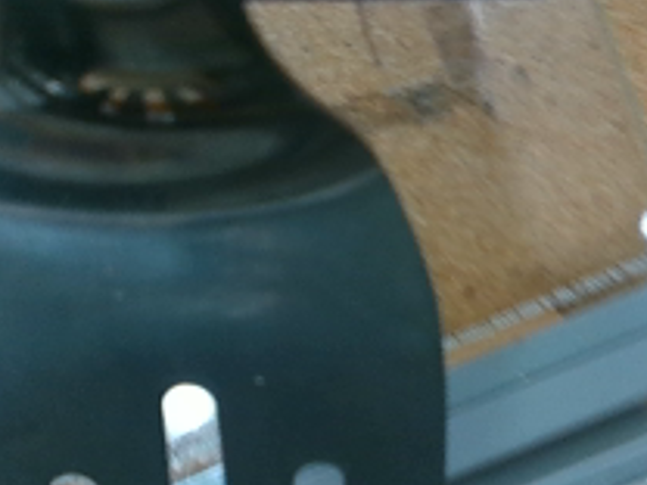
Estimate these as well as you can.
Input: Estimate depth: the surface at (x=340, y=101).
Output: about 266 millimeters
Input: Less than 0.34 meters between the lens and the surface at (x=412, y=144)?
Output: yes
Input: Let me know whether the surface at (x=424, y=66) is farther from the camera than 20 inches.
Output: no
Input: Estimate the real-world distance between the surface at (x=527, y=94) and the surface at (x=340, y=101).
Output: about 53 millimeters
